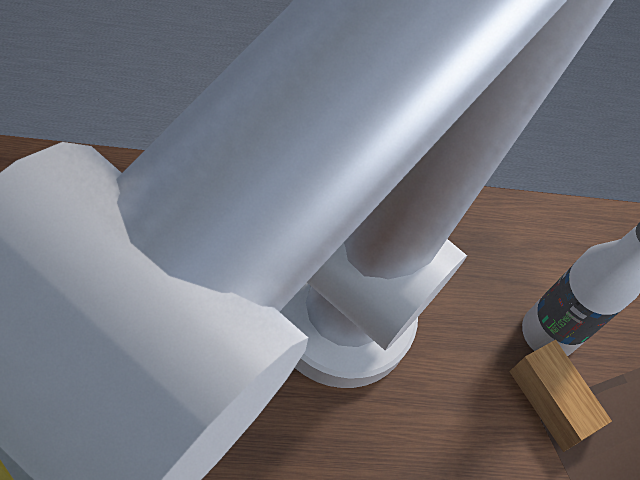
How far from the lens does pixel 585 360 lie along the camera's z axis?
102.0 cm

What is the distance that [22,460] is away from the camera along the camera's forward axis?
1.168ft

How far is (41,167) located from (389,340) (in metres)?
0.504

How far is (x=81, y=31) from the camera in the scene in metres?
2.060

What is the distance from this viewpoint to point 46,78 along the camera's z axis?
6.538 feet

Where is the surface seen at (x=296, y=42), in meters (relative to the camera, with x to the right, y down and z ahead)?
(-0.009, -0.074, 0.378)

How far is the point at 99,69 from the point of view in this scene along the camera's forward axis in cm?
202.7

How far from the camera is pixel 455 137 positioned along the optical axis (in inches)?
25.55

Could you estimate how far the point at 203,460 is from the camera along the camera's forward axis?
15.06 inches

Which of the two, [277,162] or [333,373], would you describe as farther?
[333,373]

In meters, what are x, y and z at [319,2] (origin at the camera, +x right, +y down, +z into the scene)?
(0.000, -0.090, 0.384)

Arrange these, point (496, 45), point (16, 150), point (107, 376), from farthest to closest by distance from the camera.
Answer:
point (16, 150)
point (496, 45)
point (107, 376)

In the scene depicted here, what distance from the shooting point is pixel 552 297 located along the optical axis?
95.6 centimetres

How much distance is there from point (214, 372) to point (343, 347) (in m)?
0.604

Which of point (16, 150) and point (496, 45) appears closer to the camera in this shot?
point (496, 45)

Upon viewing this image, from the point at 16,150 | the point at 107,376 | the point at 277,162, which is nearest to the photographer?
the point at 107,376

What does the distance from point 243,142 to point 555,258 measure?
759 millimetres

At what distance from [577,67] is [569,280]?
147.2 centimetres

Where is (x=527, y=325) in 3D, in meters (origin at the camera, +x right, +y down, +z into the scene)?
(0.207, 0.085, 1.010)

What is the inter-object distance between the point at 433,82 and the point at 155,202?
0.372 ft

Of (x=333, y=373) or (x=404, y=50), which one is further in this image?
(x=333, y=373)

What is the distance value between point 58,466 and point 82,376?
3.3 cm

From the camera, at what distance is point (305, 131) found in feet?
1.198
